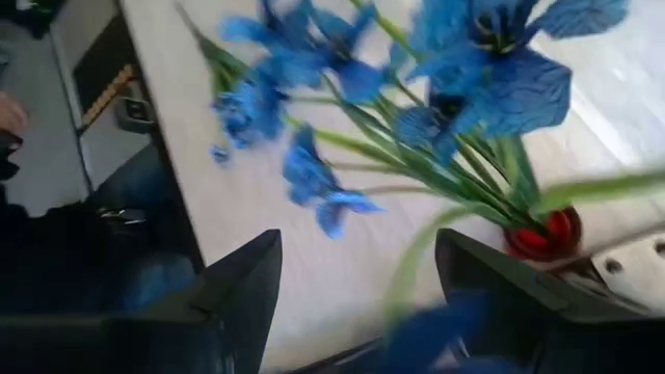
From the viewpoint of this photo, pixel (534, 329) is 7 centimetres away.
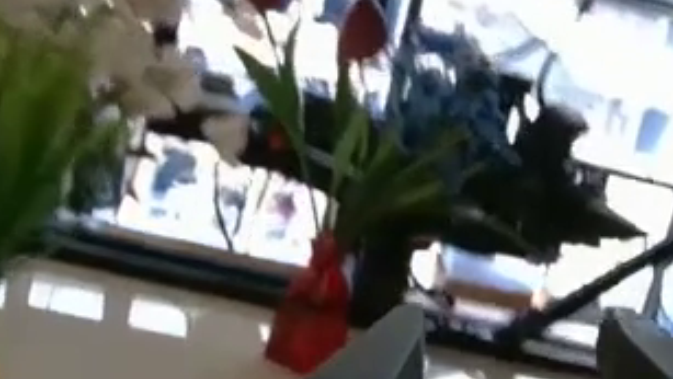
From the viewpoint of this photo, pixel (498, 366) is 72 centimetres away.
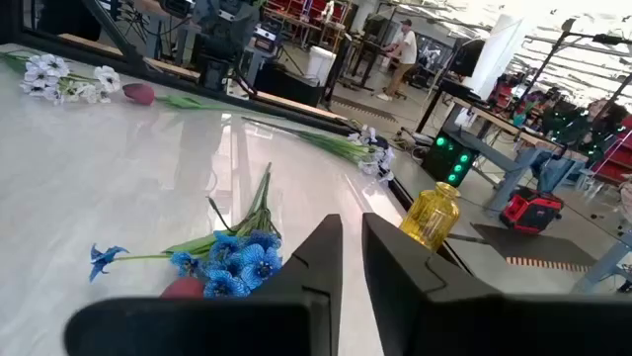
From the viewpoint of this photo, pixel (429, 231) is 45 centimetres away.
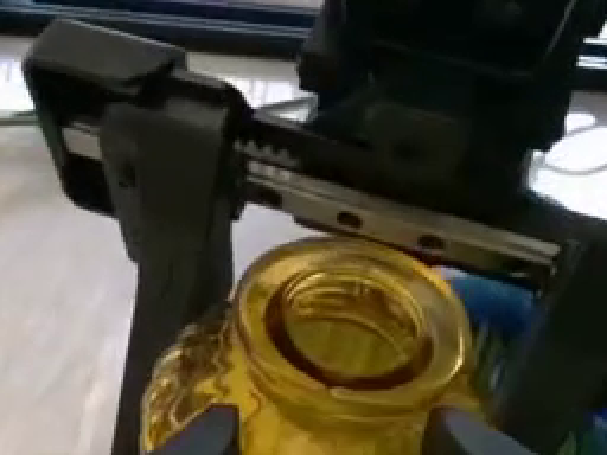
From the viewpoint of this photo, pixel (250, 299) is 13 centimetres away.
